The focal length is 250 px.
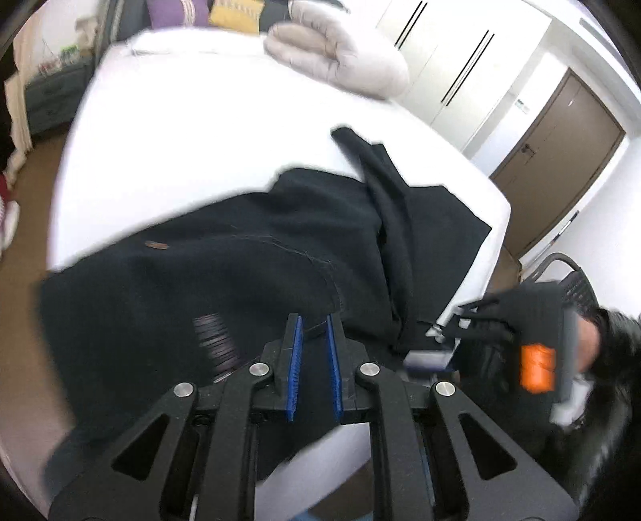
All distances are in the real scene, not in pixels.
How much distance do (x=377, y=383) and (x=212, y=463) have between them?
5.3 cm

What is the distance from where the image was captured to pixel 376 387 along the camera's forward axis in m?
0.07

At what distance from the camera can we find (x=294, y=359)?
0.09 metres

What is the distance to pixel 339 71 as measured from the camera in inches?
33.53

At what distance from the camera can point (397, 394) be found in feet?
0.21

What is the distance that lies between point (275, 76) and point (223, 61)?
0.27m

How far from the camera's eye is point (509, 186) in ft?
6.46

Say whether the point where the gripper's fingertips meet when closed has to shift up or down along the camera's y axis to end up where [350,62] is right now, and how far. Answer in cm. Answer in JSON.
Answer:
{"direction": "up", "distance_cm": 86.1}

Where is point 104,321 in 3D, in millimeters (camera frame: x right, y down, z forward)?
(-184, 53, 155)

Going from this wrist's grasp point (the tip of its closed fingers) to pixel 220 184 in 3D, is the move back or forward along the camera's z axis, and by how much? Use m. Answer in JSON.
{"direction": "forward", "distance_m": 0.211}

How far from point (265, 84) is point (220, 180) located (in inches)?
24.77

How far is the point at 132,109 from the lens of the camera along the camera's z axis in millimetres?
382

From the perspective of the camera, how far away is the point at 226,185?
1.134 ft

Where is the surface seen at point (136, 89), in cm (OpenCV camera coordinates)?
(-50.8, -48.6, 44.0)

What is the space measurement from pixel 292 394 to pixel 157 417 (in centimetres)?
4.3

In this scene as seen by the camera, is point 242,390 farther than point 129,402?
No

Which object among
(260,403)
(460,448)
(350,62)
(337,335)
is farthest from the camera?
(350,62)

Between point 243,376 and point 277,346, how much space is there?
0.02m

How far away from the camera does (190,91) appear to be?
511 millimetres

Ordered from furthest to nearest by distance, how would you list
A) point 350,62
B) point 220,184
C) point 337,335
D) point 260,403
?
point 350,62
point 220,184
point 337,335
point 260,403

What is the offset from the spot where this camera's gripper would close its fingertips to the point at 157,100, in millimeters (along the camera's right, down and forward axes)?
(-396, -434, 305)

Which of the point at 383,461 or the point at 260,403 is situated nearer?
the point at 383,461

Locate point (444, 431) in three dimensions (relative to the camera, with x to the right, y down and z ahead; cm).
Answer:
(3.5, 4.6, 4.9)

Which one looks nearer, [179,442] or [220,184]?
[179,442]

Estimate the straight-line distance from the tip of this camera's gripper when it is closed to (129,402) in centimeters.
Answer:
17.0

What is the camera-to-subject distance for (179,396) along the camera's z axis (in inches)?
2.38

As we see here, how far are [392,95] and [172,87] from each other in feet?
3.42
